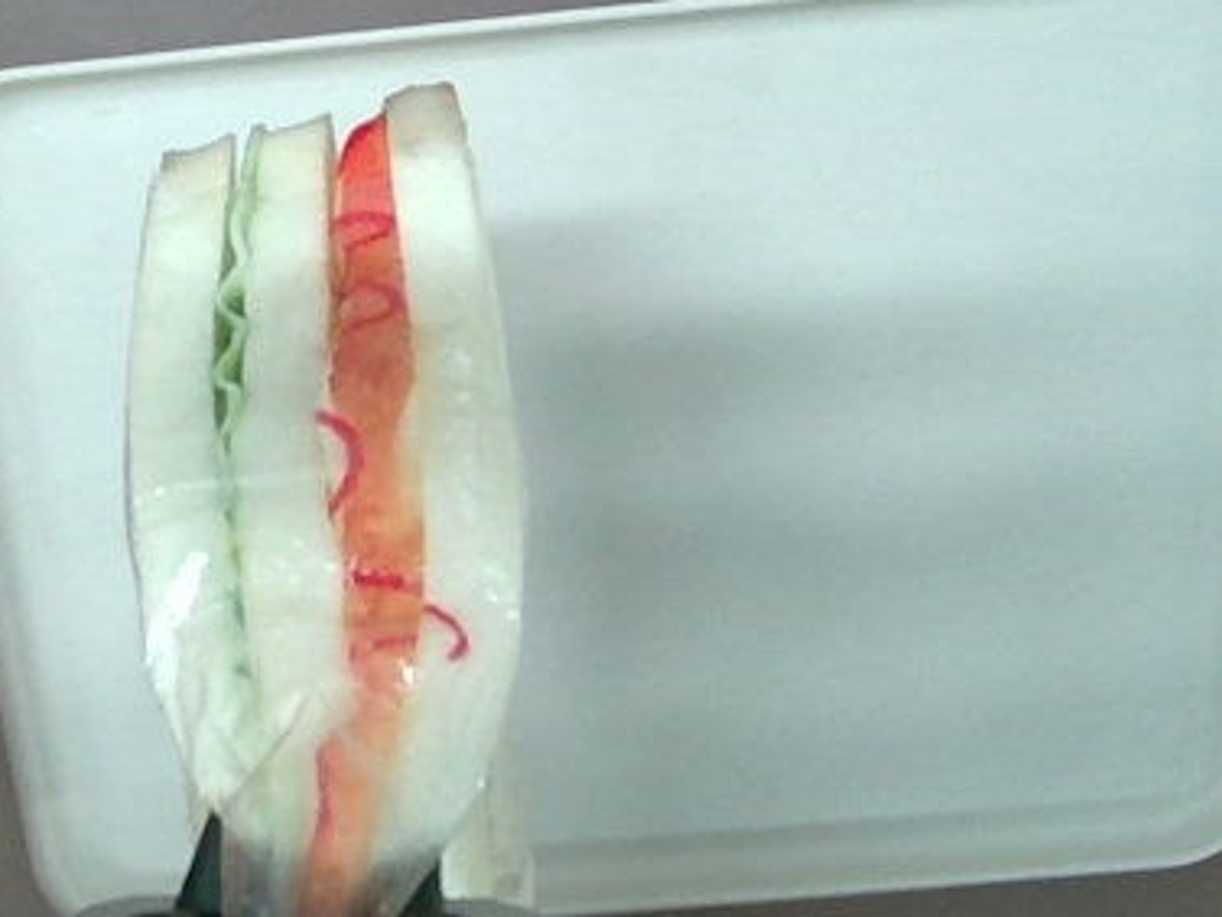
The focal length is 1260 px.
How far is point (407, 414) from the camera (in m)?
0.139
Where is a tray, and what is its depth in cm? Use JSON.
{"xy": [914, 291], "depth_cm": 34.7}
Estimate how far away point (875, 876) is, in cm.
39.4
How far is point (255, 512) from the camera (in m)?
0.137
